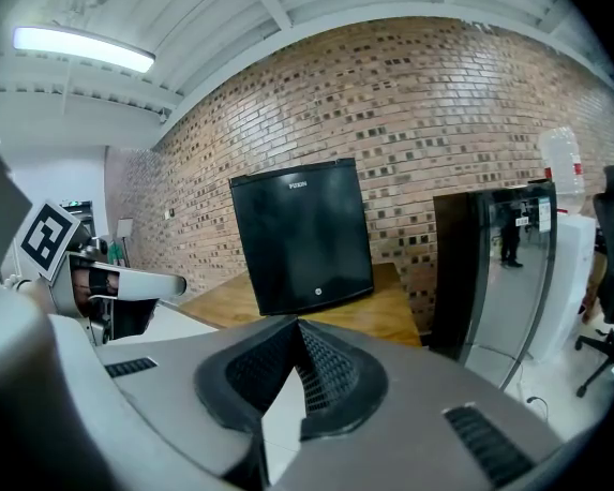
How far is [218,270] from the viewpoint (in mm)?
1466

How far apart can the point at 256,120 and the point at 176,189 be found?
1.241m

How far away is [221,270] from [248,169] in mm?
971

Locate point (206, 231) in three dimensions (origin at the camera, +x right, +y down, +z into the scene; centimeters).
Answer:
(-97.2, -12.7, 139.8)

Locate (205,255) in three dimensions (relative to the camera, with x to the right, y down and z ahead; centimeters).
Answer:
(-103.7, 12.0, 148.6)

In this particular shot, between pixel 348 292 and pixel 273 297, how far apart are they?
25.3 cm

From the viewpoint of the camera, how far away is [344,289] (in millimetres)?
541

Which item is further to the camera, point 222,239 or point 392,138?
point 222,239

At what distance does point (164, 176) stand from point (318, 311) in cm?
231.0

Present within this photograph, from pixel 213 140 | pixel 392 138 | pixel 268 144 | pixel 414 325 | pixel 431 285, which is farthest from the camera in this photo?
pixel 213 140

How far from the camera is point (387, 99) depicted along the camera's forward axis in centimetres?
69.9

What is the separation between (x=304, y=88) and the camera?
81.8 cm

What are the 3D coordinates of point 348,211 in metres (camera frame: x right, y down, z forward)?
(0.135, -0.107, 0.504)

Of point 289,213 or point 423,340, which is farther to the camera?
point 423,340

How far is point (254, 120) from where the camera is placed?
0.985 meters

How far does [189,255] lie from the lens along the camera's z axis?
5.234 ft

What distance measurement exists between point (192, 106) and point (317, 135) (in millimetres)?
1533

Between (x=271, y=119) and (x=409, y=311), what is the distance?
134.0cm

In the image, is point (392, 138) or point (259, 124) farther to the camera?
point (259, 124)

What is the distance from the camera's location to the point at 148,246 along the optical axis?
2008 millimetres

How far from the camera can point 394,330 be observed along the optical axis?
1.242 feet

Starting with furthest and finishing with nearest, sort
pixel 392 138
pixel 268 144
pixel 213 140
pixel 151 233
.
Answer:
pixel 151 233, pixel 213 140, pixel 268 144, pixel 392 138

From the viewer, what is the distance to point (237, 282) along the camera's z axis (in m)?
0.967
